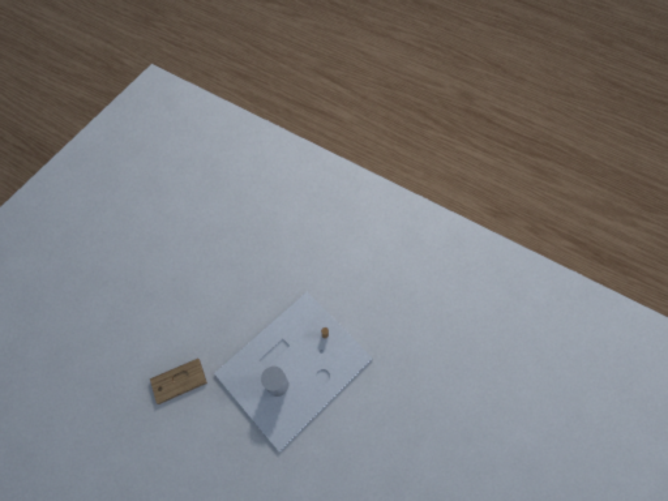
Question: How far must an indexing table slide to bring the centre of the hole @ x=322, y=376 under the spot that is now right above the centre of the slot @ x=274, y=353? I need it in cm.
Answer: 9.1 cm

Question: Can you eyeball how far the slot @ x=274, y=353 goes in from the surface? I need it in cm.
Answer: 0.5 cm

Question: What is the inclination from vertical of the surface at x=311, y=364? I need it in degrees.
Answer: 89 degrees

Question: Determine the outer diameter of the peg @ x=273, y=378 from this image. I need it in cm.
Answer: 3.6 cm

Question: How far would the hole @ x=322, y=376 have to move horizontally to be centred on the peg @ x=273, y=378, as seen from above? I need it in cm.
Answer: 7.5 cm

